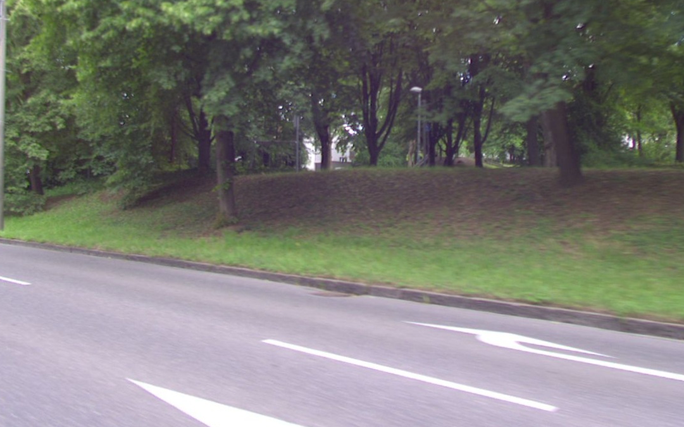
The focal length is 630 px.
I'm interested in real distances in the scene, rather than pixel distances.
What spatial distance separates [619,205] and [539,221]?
5.18 ft

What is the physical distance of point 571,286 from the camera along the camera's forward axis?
8.50 m

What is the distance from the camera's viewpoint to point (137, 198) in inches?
951

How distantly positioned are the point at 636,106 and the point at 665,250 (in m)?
5.13

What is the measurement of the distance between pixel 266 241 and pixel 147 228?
6532mm

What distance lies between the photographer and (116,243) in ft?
54.5

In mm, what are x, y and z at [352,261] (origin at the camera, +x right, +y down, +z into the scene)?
(186, 862, 11709)

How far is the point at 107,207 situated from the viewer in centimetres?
2613

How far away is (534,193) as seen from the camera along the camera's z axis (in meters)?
14.4

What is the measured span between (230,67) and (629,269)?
892 cm

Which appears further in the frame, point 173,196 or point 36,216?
point 36,216

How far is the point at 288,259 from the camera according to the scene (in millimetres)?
12508

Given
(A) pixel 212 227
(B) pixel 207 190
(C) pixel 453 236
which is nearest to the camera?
(C) pixel 453 236

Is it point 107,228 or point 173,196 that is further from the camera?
point 173,196

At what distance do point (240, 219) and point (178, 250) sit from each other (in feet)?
12.0

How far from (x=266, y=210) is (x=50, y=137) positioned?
50.3 feet

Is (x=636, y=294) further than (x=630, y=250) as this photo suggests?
No

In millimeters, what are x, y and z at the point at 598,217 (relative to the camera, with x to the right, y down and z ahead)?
(5067, 64, 12452)

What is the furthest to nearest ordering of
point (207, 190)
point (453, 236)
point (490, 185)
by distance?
point (207, 190)
point (490, 185)
point (453, 236)

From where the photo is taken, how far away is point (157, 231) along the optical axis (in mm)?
19282

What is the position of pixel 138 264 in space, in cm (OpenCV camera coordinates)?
(-451, 110, 1416)

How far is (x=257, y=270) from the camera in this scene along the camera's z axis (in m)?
11.6

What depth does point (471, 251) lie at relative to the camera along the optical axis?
40.3 feet
